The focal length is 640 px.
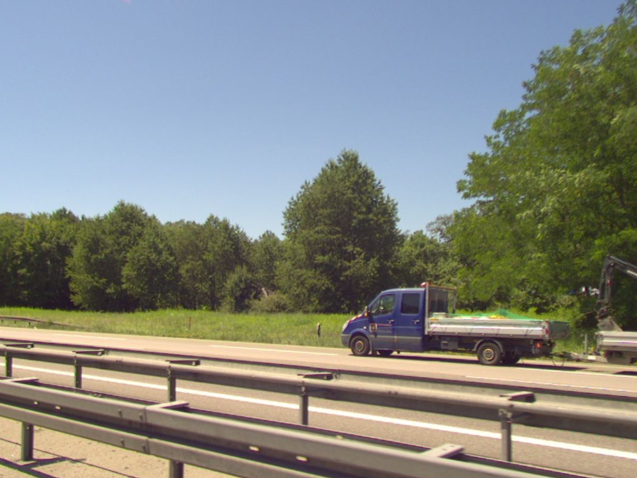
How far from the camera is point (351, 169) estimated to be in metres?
57.0

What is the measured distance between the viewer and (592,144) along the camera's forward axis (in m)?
29.7

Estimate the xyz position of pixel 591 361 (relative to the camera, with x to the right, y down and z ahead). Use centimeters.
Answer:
(740, 328, 1812)

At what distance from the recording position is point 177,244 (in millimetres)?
77305

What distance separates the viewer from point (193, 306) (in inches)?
3076

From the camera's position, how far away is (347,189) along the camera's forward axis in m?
56.3

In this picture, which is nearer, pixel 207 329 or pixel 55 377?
pixel 55 377

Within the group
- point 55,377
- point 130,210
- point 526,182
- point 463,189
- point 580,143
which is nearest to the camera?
point 55,377

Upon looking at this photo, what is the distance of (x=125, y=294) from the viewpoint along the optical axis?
71534 mm

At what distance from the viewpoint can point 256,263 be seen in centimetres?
7687

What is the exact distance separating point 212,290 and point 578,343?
202ft

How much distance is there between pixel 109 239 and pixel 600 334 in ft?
213

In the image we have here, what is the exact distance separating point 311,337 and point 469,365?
9686mm

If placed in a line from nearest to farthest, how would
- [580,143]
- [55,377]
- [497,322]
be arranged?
[55,377] < [497,322] < [580,143]

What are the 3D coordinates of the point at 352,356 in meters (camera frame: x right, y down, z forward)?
(1.18, 4.03, 22.43)

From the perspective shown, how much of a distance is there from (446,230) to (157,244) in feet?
158

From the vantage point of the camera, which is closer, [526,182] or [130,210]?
[526,182]

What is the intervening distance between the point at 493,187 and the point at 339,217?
26.1m

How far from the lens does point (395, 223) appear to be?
56251 millimetres

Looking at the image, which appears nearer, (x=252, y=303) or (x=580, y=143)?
(x=580, y=143)

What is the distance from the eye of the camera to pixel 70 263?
72.6 metres

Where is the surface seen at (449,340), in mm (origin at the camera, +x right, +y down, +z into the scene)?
(3901, 2970, 19570)

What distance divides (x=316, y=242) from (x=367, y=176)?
7485mm
